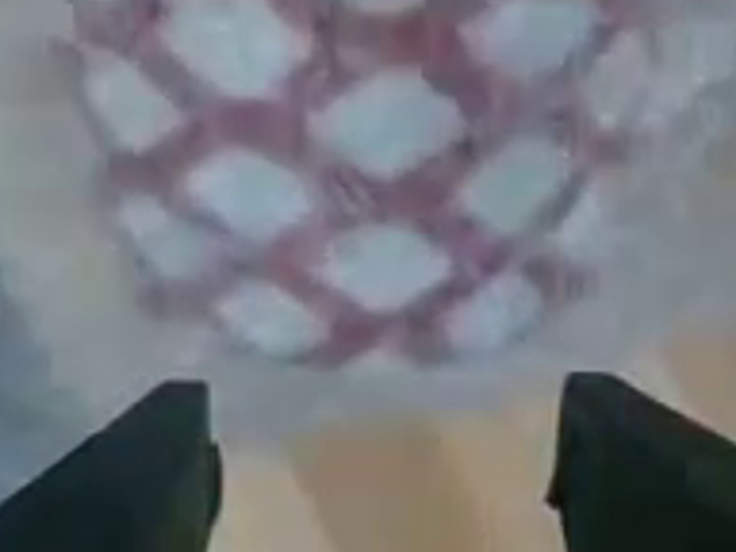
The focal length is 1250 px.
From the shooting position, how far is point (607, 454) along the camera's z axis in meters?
0.09

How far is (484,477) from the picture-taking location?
185 millimetres

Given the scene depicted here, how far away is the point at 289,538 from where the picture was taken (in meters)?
0.19

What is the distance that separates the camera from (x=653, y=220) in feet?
0.55

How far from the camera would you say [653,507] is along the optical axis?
0.09m
